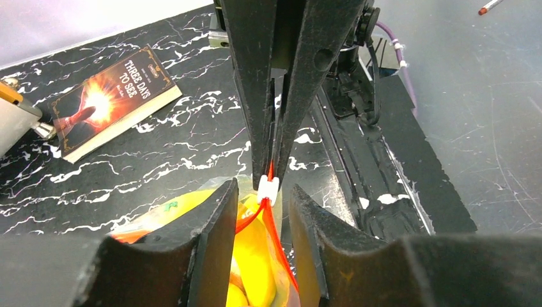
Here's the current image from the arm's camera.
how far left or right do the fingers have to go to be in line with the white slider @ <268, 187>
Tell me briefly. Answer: 0.3 cm to the right, approximately.
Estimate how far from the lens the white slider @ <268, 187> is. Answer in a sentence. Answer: It's 14.0 cm away.
